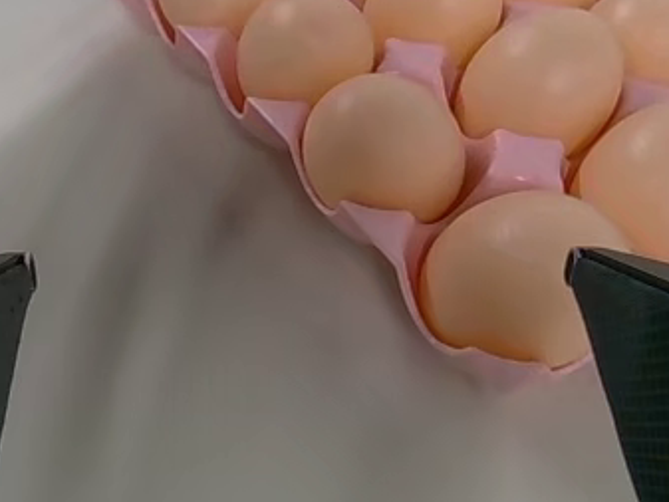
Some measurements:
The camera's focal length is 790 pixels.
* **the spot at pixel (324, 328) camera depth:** 20.7 cm
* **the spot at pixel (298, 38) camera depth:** 21.1 cm
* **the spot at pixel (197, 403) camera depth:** 18.9 cm
